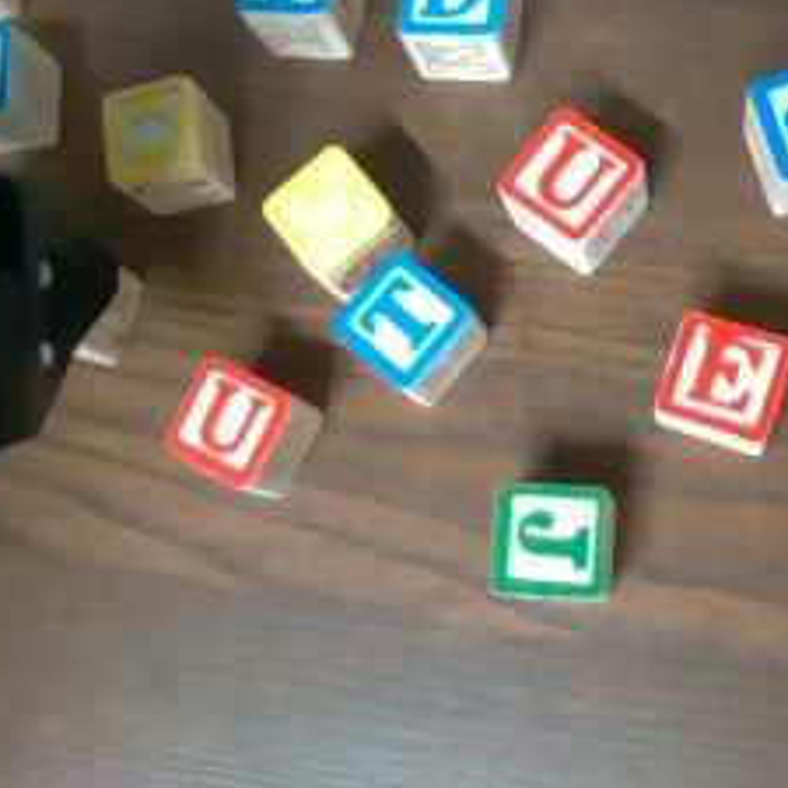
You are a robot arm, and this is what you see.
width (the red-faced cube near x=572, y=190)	1.4 in
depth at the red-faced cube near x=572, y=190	12.4 in
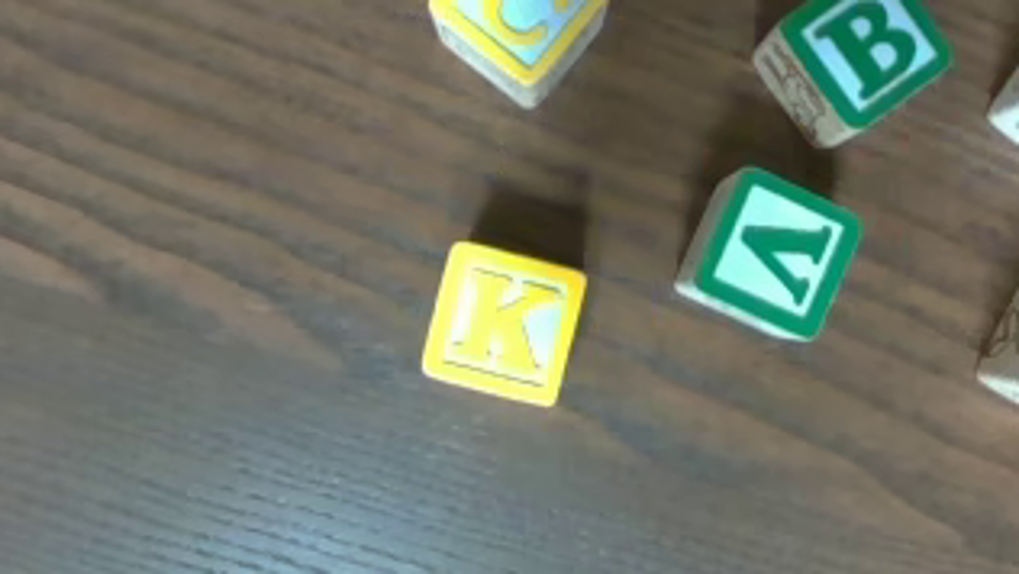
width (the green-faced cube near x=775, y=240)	1.3 in
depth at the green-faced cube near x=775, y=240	9.1 in
